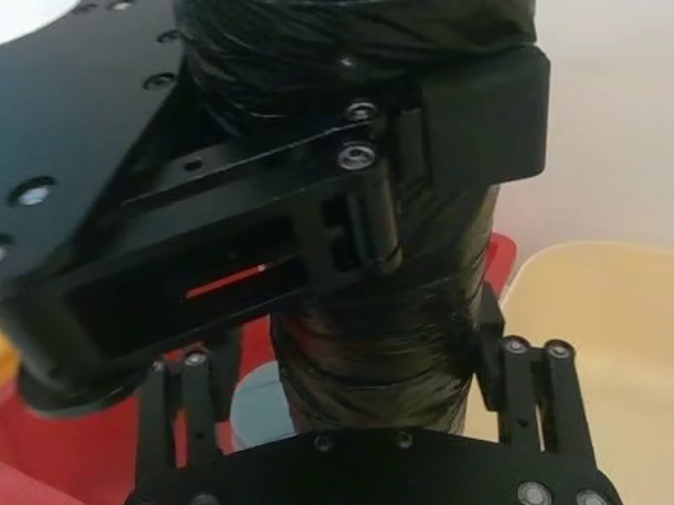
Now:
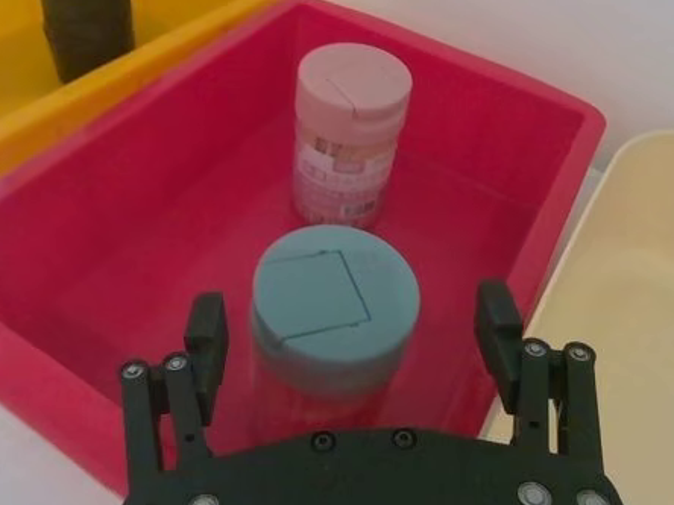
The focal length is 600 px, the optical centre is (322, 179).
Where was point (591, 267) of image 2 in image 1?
hidden
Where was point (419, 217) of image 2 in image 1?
hidden
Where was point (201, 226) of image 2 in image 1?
hidden
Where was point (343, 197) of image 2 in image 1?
hidden
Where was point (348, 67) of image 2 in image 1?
hidden
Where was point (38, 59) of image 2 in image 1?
hidden
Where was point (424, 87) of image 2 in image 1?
hidden
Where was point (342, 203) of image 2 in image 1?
hidden
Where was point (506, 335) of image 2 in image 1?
on the gripper
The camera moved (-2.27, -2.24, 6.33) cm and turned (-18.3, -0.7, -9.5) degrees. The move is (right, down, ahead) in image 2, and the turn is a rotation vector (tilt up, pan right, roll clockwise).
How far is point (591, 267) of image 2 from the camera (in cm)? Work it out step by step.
Same point in image 1: hidden, so can't triangulate
Estimated depth: about 27.6 cm
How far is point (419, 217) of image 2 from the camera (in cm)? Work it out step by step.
Same point in image 1: hidden, so can't triangulate
Estimated depth: about 30.1 cm
